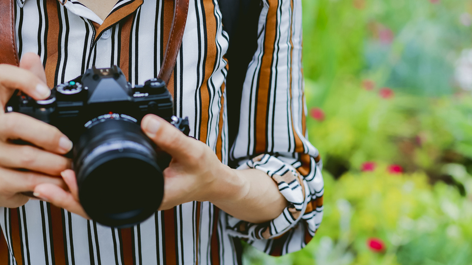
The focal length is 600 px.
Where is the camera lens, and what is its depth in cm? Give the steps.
Position in the image: (117, 172)
Edge pixels: (104, 116), (129, 226)
Size in the image = √((129 − 104)² + (226 − 116)²) = 113 px
Real size ≈ 7.6 cm
Distance = focal length × real size / size in the image = 600 × 7.6 / 113 = 40.4 cm
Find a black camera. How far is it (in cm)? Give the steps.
Position in the image: (110, 140)
Edge pixels: (78, 78), (147, 217)
Size in the image = √((147 − 78)² + (217 − 78)²) = 155 px
Real size ≈ 10.9 cm
Distance = focal length × real size / size in the image = 600 × 10.9 / 155 = 42.2 cm
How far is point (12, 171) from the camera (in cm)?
41.0
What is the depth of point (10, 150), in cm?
40.3
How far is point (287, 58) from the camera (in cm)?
54.6
